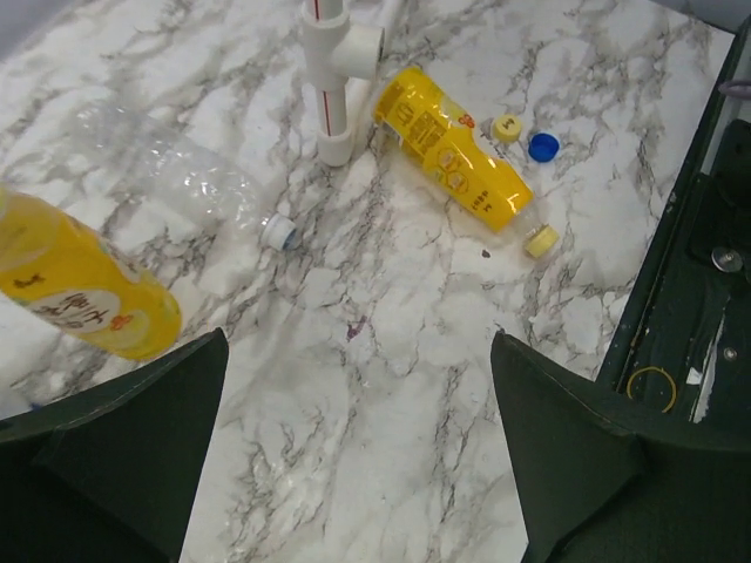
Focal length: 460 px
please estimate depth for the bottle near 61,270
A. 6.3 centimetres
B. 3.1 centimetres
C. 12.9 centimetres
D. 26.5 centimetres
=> D
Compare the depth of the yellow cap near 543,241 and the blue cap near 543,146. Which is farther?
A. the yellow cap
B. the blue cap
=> B
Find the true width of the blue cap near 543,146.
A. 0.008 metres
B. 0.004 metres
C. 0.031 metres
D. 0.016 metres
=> C
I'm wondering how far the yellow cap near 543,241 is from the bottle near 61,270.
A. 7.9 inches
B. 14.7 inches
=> B
